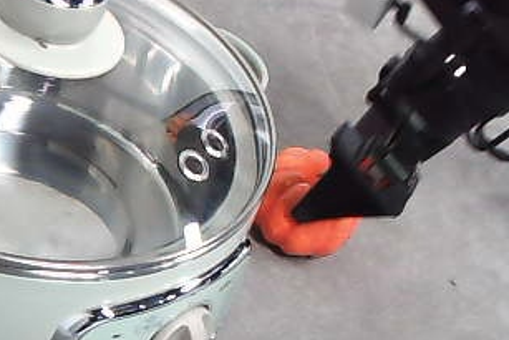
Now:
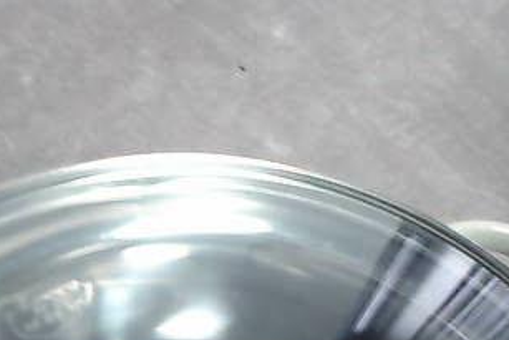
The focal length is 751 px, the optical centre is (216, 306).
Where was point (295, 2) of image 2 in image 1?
out of view
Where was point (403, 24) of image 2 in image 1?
[229, 14]
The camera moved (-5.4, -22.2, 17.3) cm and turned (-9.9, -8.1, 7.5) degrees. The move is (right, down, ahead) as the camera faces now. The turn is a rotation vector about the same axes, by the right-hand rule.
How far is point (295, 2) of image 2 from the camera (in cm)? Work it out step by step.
Same point in image 1: out of view, so can't triangulate
Depth ≈ 47.8 cm
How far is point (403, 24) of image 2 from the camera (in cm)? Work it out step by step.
Same point in image 1: (229, 14)
Lens distortion: small
Without the rotation = (229, 14) rotated by (9.9, 8.1, -7.5) degrees = (291, -158)
Shift in y = -158 - 24 = -182 px
Pixels from centre = -158 - 306 = -464 px
Depth = (focal length * move down - pixels from centre * move ahead) / shift = (751 * (-22.2) - (-464) * 17.3) / (-182) = (-16672.2 - (-8027.2)) / (-182) = -8645 / (-182) = 47.5 cm
